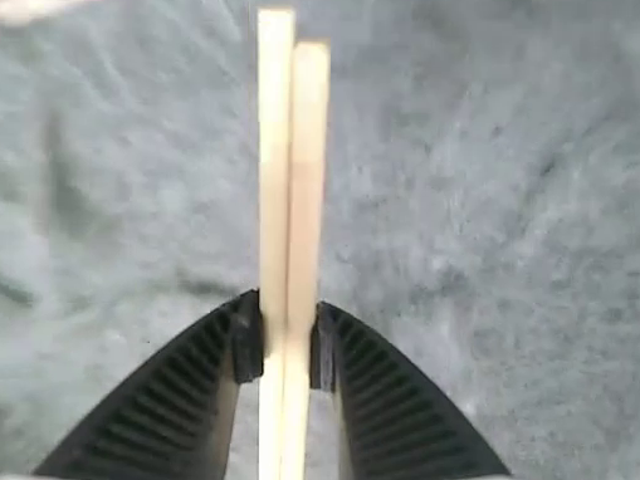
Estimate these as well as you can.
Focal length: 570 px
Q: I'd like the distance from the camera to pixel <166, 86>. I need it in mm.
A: Approximately 192 mm
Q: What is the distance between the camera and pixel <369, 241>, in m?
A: Approximately 0.207 m
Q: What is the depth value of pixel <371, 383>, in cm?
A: Approximately 10.4 cm
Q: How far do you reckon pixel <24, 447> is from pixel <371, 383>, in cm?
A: Approximately 21.3 cm
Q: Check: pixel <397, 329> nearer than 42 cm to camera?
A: Yes
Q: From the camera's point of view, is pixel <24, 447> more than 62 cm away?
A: No
